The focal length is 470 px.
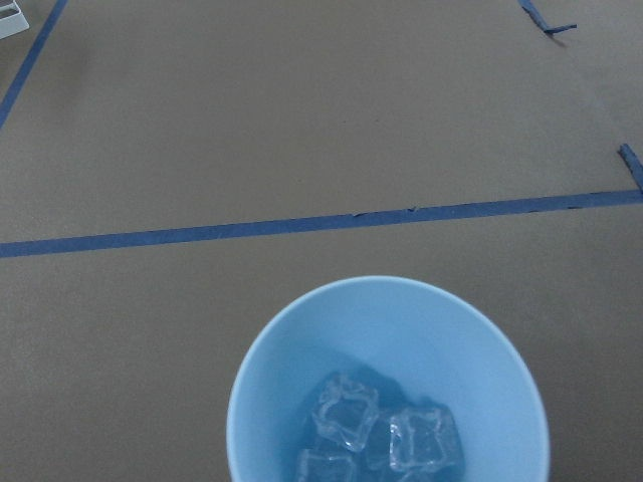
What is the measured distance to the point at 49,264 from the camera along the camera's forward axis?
9.78 inches

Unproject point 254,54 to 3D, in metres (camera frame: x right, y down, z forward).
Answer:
(-0.051, -0.144, 0.356)

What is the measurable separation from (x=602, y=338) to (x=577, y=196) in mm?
87

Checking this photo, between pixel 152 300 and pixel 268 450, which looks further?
pixel 152 300

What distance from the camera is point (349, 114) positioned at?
12.19 inches

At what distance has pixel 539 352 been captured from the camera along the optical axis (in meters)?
0.209

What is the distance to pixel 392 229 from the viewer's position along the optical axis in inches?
9.95

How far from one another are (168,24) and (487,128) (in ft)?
0.891

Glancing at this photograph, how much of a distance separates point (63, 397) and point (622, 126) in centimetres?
34.7

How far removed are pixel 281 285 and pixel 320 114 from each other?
0.132 m

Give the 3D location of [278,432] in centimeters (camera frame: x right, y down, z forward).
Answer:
(-1.3, 5.9, 14.6)

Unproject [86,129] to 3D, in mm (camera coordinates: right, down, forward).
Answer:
(-157, -77, 312)

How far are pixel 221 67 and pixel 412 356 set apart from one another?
273mm

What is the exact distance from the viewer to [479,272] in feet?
0.770

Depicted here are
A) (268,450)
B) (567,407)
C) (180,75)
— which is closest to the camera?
(268,450)

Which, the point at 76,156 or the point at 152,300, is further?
the point at 76,156

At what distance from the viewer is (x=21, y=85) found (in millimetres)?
345

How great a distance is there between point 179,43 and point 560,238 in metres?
0.309

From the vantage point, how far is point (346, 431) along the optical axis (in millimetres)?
161

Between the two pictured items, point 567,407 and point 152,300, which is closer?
point 567,407

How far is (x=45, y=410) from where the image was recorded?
0.666ft

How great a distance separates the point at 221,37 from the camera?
1.220ft

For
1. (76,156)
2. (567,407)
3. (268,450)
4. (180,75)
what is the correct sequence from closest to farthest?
(268,450)
(567,407)
(76,156)
(180,75)
